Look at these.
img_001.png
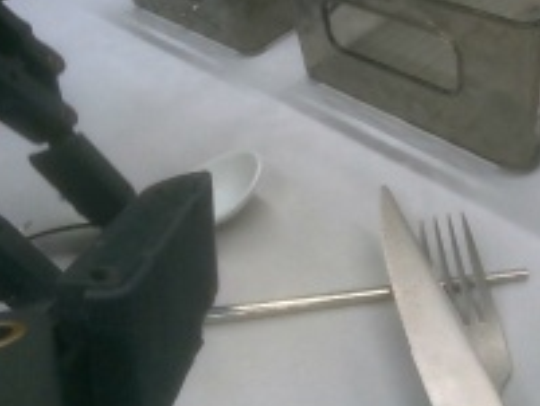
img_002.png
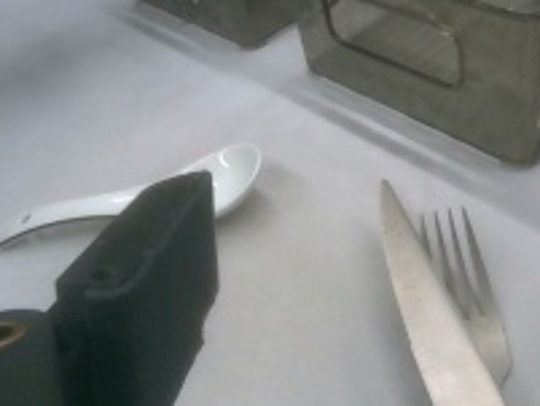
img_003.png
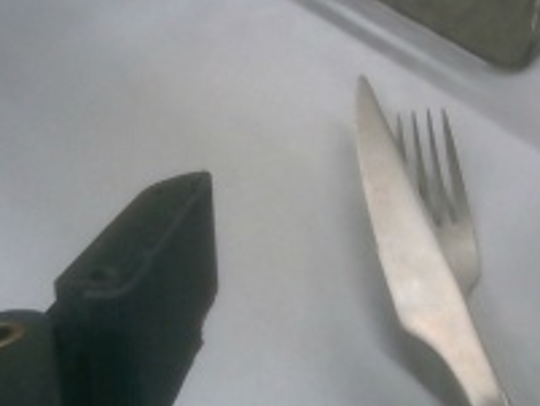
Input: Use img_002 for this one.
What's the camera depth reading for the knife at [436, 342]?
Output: ~0.183 meters
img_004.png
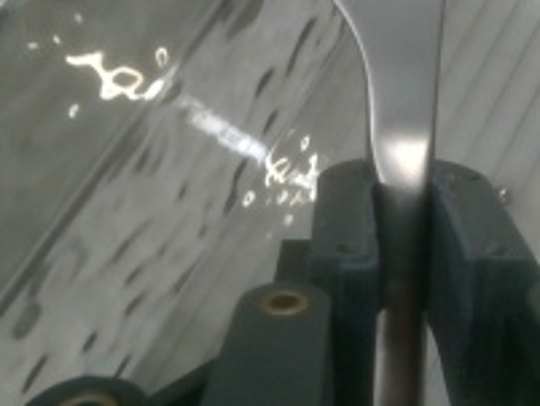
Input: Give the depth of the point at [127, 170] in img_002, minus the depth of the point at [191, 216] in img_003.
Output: 0.226 meters
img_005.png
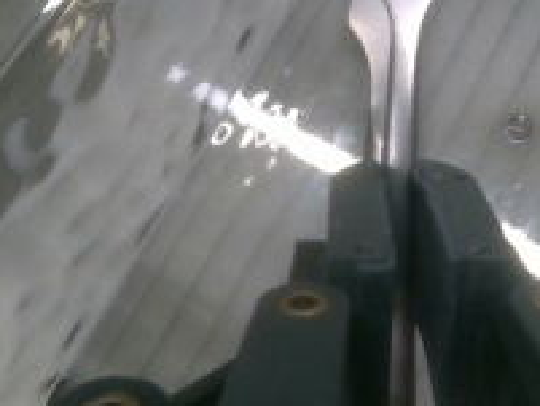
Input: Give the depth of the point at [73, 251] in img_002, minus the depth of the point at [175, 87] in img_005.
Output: 0.141 meters
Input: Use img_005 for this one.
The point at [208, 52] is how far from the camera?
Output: ~0.142 meters
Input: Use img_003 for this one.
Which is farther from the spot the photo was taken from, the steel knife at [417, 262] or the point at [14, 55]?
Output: The point at [14, 55]
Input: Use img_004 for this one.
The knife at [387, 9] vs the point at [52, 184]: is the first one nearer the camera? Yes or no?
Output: Yes
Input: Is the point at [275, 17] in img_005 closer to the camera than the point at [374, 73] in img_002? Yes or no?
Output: Yes
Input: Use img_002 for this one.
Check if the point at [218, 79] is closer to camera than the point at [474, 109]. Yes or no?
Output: No
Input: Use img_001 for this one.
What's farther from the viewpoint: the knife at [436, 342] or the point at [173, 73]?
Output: The point at [173, 73]
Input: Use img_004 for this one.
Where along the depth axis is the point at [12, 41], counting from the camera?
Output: ~0.146 meters
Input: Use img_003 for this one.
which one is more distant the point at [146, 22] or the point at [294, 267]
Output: The point at [146, 22]
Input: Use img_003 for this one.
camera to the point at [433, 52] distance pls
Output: ~0.248 meters
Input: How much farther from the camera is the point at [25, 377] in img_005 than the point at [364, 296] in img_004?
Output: 0.076 meters
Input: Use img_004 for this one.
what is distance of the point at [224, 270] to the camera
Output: ~0.192 meters
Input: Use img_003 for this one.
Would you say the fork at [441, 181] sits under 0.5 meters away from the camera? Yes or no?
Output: Yes
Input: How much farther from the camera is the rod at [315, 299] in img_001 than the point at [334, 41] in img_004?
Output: 0.032 meters
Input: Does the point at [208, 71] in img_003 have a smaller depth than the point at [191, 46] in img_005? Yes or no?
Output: No
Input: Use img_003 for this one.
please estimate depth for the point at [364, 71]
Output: ~0.249 meters
